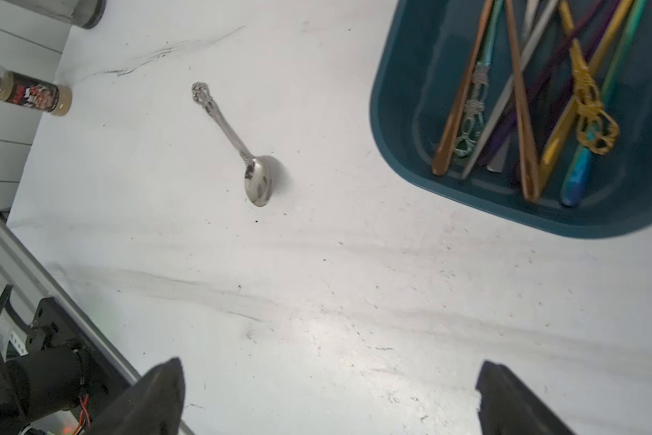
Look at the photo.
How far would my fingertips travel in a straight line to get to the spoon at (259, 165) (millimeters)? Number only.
242

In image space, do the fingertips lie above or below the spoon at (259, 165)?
below

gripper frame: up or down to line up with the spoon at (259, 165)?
down

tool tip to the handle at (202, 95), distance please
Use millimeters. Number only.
341

